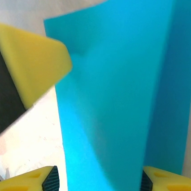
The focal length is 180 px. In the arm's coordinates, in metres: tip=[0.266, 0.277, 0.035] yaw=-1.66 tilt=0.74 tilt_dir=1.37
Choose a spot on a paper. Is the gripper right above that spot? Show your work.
Paper: pixel (118, 89)
Going straight down, the gripper lands at: (118, 156)
Error right in the image ≈ -0.003 m
Error up in the image ≈ 0.041 m
Image right, in the arm's axes = (cos(yaw), sin(yaw)) = (cos(-1.66), sin(-1.66)) = (-0.089, -0.996)
Image up, in the arm's axes = (-sin(yaw), cos(yaw)) = (0.996, -0.089)
Move = error right * image right + error up * image up = -0.003 * (-0.089, -0.996) + 0.041 * (0.996, -0.089) = (0.041, -0.001) m
New position = tip + move = (0.266, 0.277) + (0.041, -0.001) = (0.307, 0.276) m
Distance to move = sqrt(0.041^2 + (-0.001)^2) = 0.041 m
Lined up (within 0.02 m)? 0.041 >= 0.02, so no
